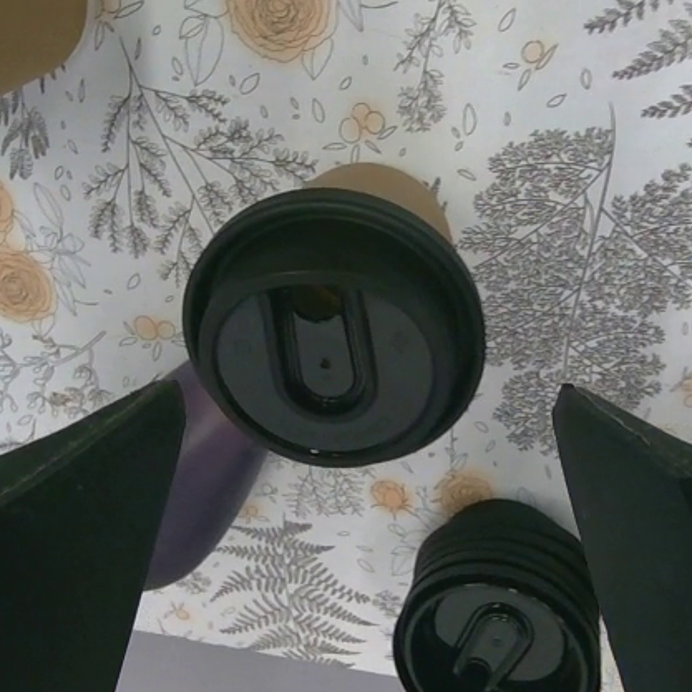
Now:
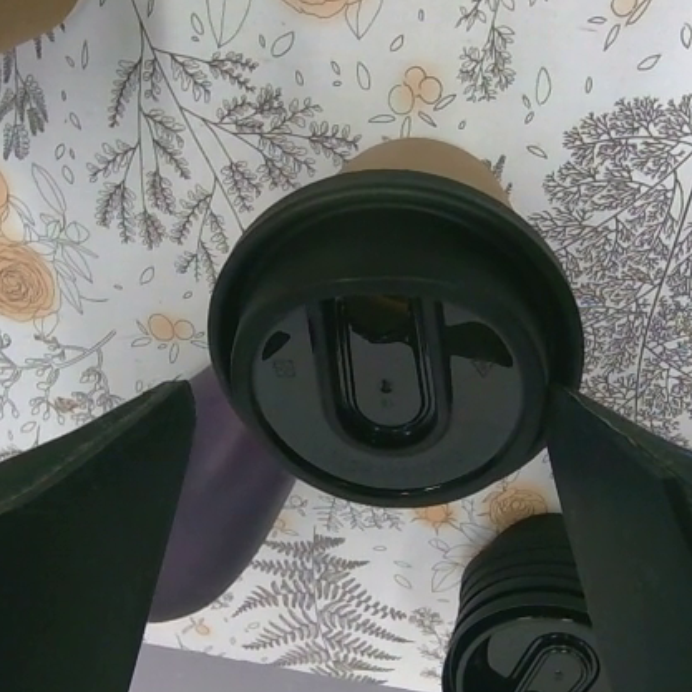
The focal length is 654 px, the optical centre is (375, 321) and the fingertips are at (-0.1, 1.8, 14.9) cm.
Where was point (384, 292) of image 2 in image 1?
[318, 283]
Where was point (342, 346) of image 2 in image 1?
[289, 329]
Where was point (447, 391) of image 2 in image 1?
[373, 367]
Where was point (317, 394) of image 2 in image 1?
[269, 369]
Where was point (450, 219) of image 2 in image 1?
[375, 228]
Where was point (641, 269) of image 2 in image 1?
[561, 277]
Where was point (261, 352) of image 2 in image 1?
[223, 334]
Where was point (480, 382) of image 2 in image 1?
[398, 359]
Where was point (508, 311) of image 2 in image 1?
[417, 301]
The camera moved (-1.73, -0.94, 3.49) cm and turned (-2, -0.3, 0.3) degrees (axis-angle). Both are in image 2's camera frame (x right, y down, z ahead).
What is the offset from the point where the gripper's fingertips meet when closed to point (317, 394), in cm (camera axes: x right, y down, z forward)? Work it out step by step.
Same point in image 1: (269, 369)
Lens distortion: small
Without the rotation = (269, 369) rotated by (2, 0.3, -0.3) degrees = (273, 347)
Parallax in y = 347 − 394 = -47 px
Pixels from centre = 347 − 321 = 26 px
Depth = (focal length × move down − pixels from centre × move ahead) ÷ parallax = (654 × (-0.94) − 26 × 3.49) ÷ (-47) = (-614.76 − 90.74) ÷ (-47) = -705.5 ÷ (-47) = 15.0 cm
Right of the camera = (x − centre x) × depth ÷ focal length = (317 − 375) × 15.0 ÷ 654 = -1.3 cm
Down from the camera = (y − centre y) × depth ÷ focal length = (394 − 321) × 15.0 ÷ 654 = 1.7 cm
Offset = (right, down, depth) − fingertips = (-1.3, 1.7, 15.0) − (-0.1, 1.8, 14.9) = (-1.2, -0.1, 0.1) cm
Between the fingers? yes
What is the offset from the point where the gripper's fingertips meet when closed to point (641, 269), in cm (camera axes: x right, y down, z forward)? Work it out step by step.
Same point in image 1: (561, 277)
Lens distortion: small
Without the rotation = (561, 277) rotated by (2, 0.3, -0.3) degrees = (565, 253)
Parallax in x = 565 − 641 = -76 px
Pixels from centre = 565 − 375 = 190 px
Depth = (focal length × move right − pixels from centre × move ahead) ÷ parallax = (654 × (-1.73) − 190 × 3.49) ÷ (-76) = (-1131.42 − 663.1) ÷ (-76) = -1794.52 ÷ (-76) = 23.6 cm
Right of the camera = (x − centre x) × depth ÷ focal length = (641 − 375) × 23.6 ÷ 654 = 9.6 cm
Down from the camera = (y − centre y) × depth ÷ focal length = (269 − 321) × 23.6 ÷ 654 = -1.9 cm
Offset = (right, down, depth) − fingertips = (9.6, -1.9, 23.6) − (-0.1, 1.8, 14.9) = (9.7, -3.7, 8.7) cm
Between the fingers? no
